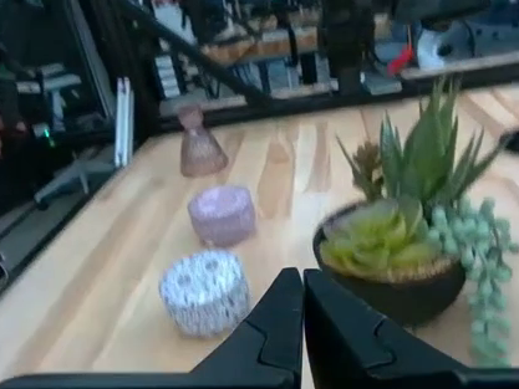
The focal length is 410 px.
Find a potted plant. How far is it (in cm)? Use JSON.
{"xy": [410, 241], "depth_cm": 23.2}
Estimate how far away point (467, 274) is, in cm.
23.0
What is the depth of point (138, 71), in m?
0.68
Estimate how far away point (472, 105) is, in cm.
58.8
